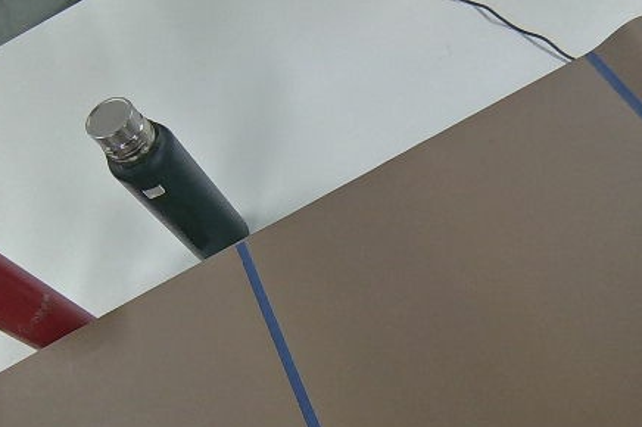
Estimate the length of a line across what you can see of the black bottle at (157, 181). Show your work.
Real span ≈ 6.5 cm
Edges: (138, 198), (189, 156)
Span in the image = sqrt((189 - 138)^2 + (198 - 156)^2) = 66 px
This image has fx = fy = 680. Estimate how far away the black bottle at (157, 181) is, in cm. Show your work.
Distance from the camera = focal length * real span / span in the image = 680 * 6.5 / 66 = 67.0 cm
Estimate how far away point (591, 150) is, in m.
0.638
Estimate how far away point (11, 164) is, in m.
0.971
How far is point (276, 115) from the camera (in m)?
0.894
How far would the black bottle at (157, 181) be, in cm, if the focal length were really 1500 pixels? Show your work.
Distance from the camera = focal length * real span / span in the image = 1500 * 6.5 / 66 = 147.7 cm
